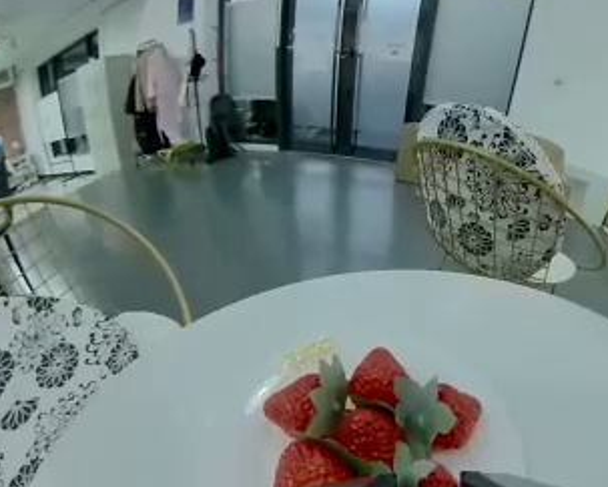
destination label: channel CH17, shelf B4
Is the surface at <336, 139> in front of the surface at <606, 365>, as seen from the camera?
no
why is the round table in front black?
it isn't black, the round table is white.
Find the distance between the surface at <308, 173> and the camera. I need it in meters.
3.34 metres
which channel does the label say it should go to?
the label says channel CH17.
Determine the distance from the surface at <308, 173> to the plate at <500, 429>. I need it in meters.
3.33 metres
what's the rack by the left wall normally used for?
hanging clothes
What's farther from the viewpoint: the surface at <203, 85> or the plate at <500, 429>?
the surface at <203, 85>
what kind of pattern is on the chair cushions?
they have a black floral pattern on a white background.
